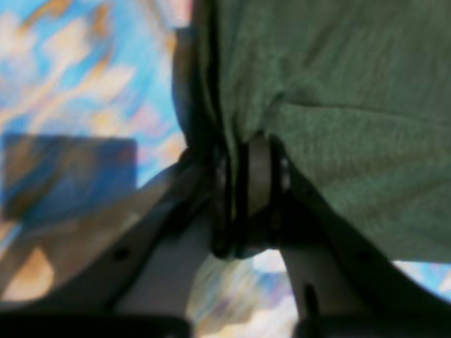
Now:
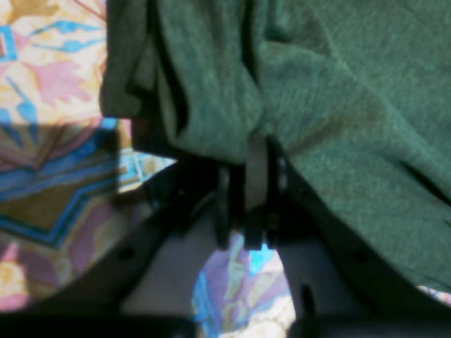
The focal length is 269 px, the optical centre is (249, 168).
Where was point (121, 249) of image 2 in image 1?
on the gripper
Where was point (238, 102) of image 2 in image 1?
moved
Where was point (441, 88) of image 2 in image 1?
out of view
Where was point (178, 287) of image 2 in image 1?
on the gripper
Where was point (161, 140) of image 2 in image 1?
moved
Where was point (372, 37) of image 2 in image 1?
out of view
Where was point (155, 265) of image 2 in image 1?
on the gripper
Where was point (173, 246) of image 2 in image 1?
on the gripper
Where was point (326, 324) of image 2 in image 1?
on the gripper
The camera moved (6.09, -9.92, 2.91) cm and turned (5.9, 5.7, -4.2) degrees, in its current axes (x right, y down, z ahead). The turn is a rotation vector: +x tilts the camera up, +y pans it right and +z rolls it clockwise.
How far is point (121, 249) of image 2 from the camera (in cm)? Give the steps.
Same point in image 1: it moves with the camera, so can't triangulate
Estimated depth: about 6.5 cm
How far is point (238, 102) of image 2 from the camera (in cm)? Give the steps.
Same point in image 1: it moved, so can't triangulate
Estimated depth: about 10.6 cm
